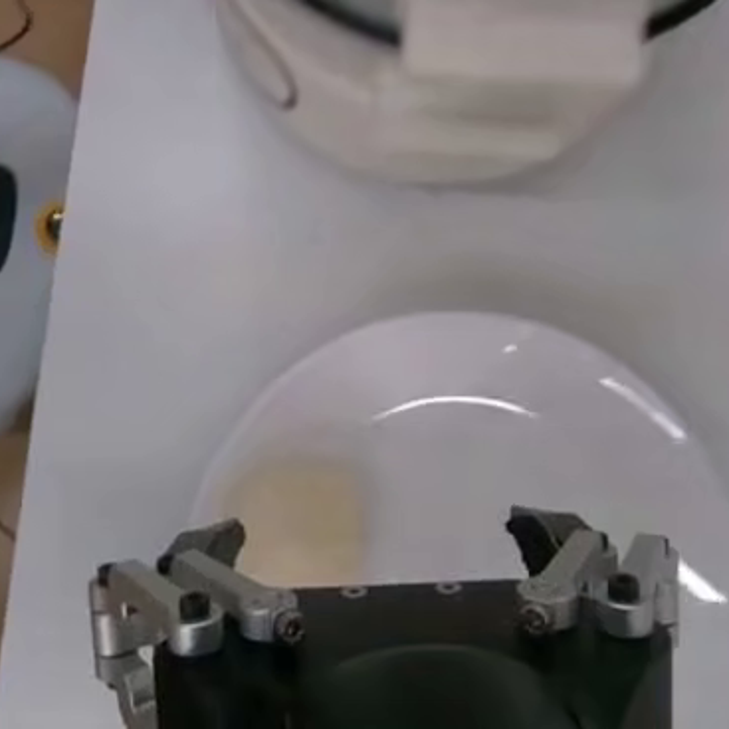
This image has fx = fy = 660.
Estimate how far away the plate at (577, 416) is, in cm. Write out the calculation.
Physical span ≈ 29.0 cm
Edges: (233, 431), (722, 491)
Span in the image = √((722 − 233)² + (491 − 431)²) = 493 px
Distance = focal length × physical span / span in the image = 660 × 29.0 / 493 = 38.8 cm
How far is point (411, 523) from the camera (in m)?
0.375
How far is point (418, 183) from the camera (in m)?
0.412
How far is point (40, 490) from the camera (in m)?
0.367
